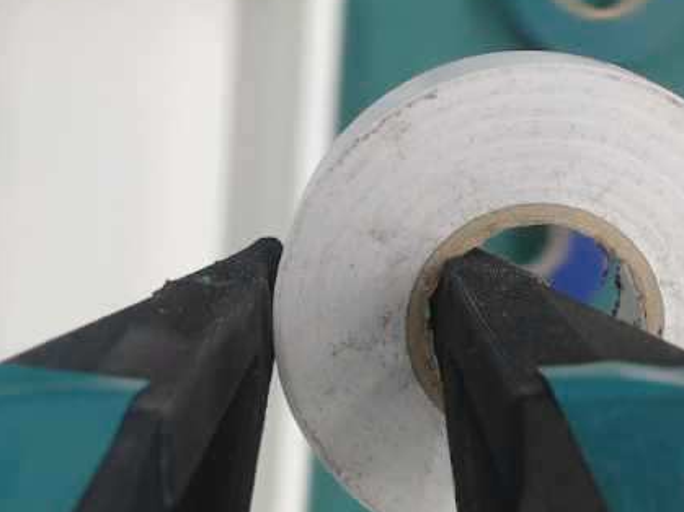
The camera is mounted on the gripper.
Estimate the distance that separates pixel 655,35 and pixel 33,5.
A) 5.4 in
B) 9.4 in
C) 16.5 in
B) 9.4 in
Straight-line distance, pixel 265,189 to pixel 279,499?
A) 7.7 in
B) 4.6 in
C) 2.8 in
D) 1.7 in
B) 4.6 in
Depth to pixel 265,189, please.
A) 16.0 in
B) 32.7 in
A) 16.0 in
